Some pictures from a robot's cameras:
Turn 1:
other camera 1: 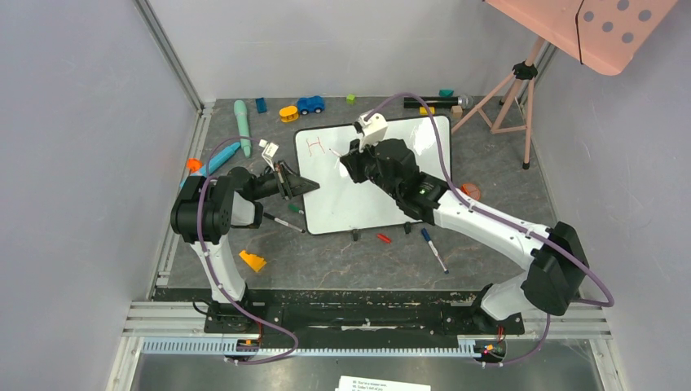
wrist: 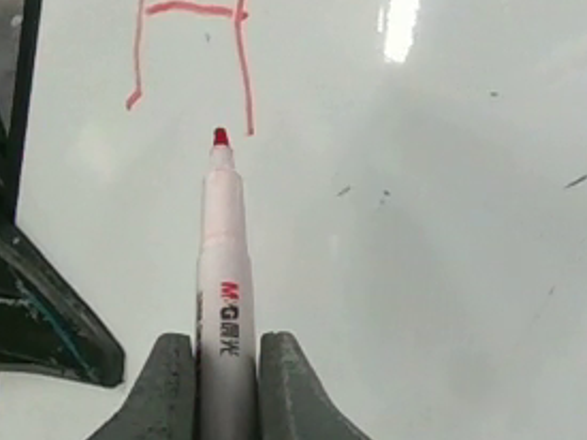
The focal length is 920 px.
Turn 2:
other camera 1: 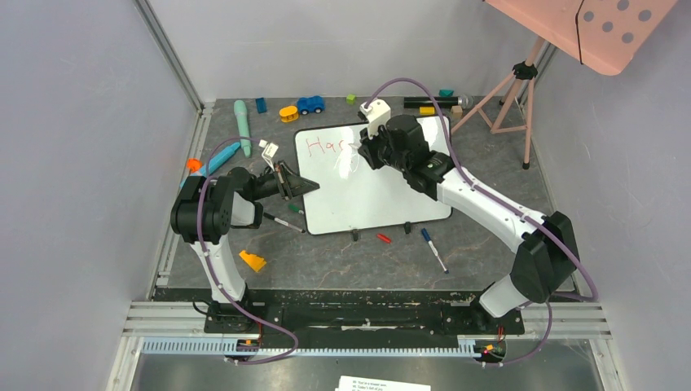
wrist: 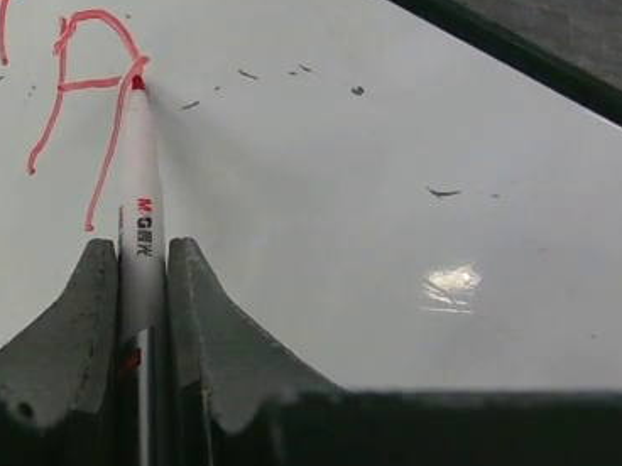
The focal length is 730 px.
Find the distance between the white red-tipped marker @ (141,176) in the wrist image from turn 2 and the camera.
Seen from the camera, the white red-tipped marker @ (141,176) in the wrist image from turn 2 lies at a depth of 15.3 centimetres.

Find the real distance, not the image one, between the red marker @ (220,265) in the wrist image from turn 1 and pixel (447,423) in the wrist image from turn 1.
The red marker @ (220,265) in the wrist image from turn 1 and pixel (447,423) in the wrist image from turn 1 are 11.6 centimetres apart.

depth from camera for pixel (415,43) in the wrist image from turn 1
Measured from the camera, pixel (415,43) in the wrist image from turn 1 is 22.0 centimetres away.

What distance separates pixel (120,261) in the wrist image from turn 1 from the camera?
The estimated depth of pixel (120,261) in the wrist image from turn 1 from the camera is 27.3 centimetres.

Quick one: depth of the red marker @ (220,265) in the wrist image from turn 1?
Along the camera's viewing axis, the red marker @ (220,265) in the wrist image from turn 1 is 15.0 centimetres out.

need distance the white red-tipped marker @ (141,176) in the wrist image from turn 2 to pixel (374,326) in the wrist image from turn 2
Measured point to point, the white red-tipped marker @ (141,176) in the wrist image from turn 2 and pixel (374,326) in the wrist image from turn 2 are 7.9 centimetres apart.

